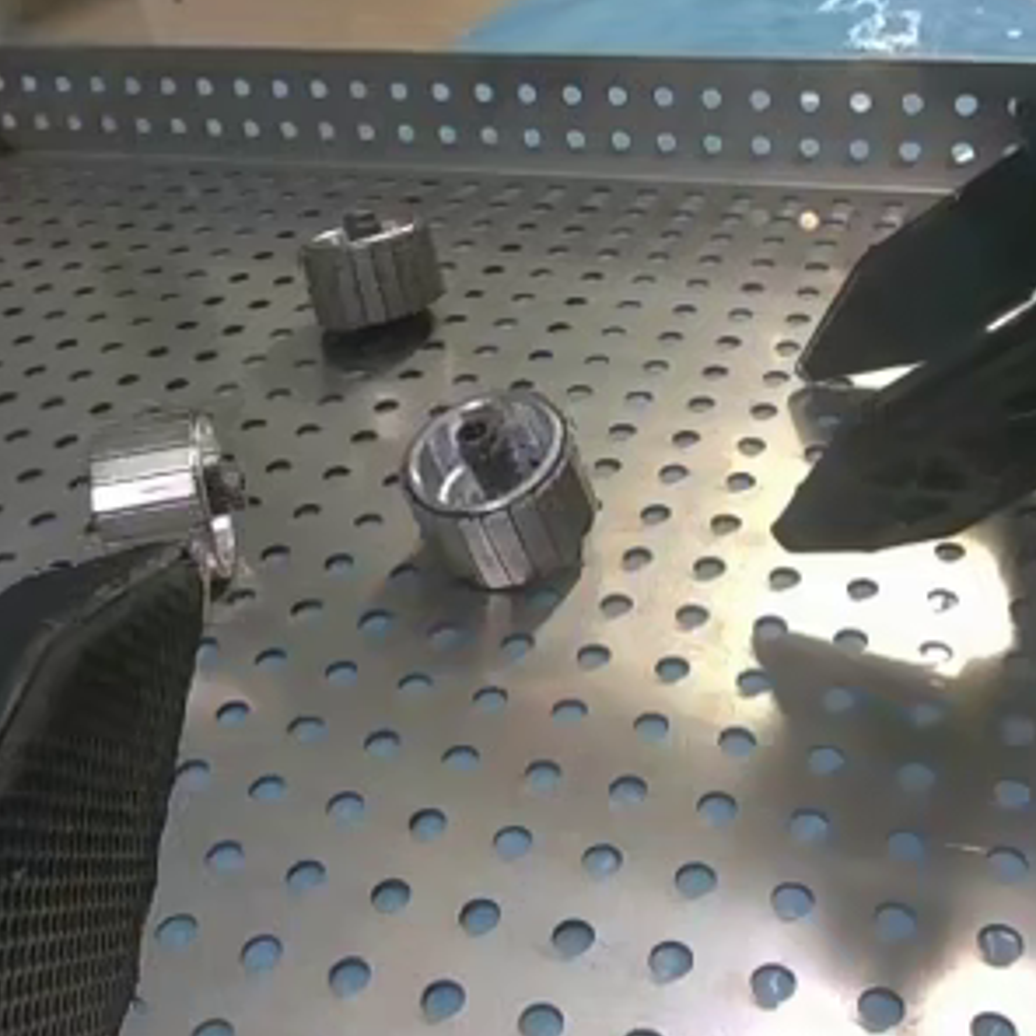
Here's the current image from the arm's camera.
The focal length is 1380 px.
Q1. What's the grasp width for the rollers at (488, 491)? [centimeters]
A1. About 3.4 centimeters, judging by the image.

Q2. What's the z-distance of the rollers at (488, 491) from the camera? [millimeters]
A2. I'd estimate 287 millimeters.

